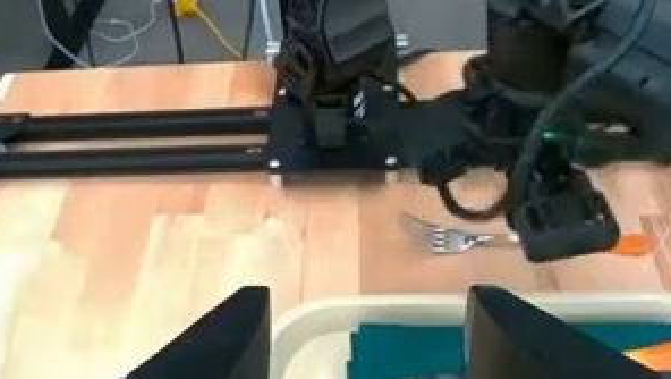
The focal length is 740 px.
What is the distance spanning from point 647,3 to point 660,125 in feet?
0.197

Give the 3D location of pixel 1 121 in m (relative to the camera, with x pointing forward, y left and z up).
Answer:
(0.744, 0.351, 0.071)

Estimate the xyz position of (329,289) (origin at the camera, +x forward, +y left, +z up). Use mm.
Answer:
(598, 6, -81)

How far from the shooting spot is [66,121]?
744 millimetres

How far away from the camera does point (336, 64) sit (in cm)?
60.4

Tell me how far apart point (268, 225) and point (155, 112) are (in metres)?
0.195

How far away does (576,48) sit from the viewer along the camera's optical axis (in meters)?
0.393

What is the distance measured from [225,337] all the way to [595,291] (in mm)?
547

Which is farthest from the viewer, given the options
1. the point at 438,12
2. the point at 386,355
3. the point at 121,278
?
the point at 438,12

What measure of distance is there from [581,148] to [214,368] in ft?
1.455

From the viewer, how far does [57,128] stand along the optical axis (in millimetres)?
737

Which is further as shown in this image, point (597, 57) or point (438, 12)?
point (438, 12)

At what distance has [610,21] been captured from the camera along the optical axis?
382 millimetres

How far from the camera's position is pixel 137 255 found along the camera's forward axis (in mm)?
633

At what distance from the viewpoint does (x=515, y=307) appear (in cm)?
10.0

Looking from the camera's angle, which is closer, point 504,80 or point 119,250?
point 504,80

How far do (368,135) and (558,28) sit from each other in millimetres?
304

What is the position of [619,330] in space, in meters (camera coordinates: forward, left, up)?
(0.544, -0.205, -0.102)

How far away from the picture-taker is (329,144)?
0.676 m

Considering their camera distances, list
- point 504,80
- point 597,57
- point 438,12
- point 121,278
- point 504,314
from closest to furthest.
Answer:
1. point 504,314
2. point 597,57
3. point 504,80
4. point 121,278
5. point 438,12

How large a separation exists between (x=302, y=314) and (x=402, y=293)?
3.36 inches

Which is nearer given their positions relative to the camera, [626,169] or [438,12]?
[626,169]

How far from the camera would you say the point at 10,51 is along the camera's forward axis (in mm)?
2291
